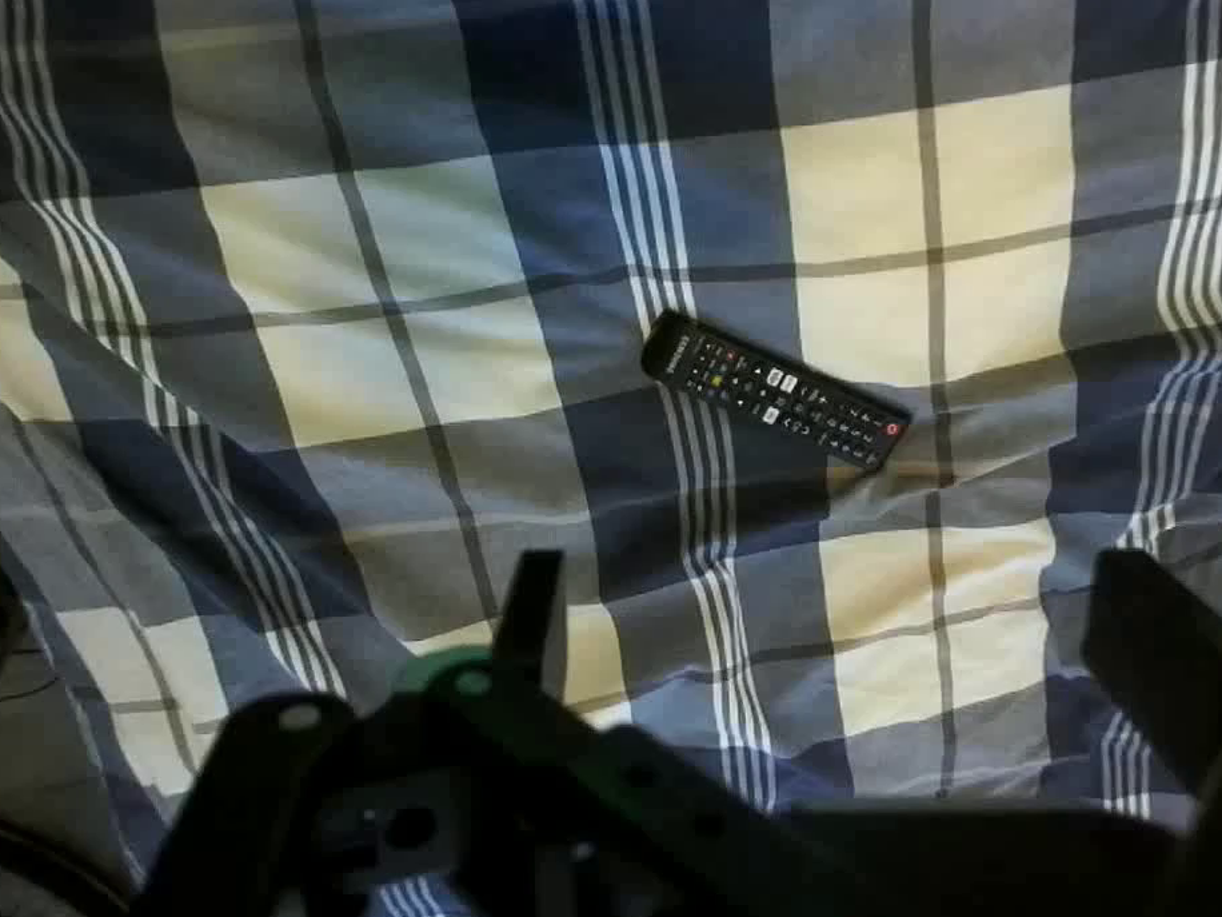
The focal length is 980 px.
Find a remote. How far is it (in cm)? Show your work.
Pixel: (777, 394)
Opposite edges: (648, 338), (896, 442)
Size in the image = √((896 − 648)² + (442 − 338)²) = 269 px
Real size ≈ 16.9 cm
Depth = focal length × real size / size in the image = 980 × 16.9 / 269 = 61.6 cm
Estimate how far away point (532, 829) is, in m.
0.097
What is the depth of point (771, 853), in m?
0.081
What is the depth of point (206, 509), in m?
0.597
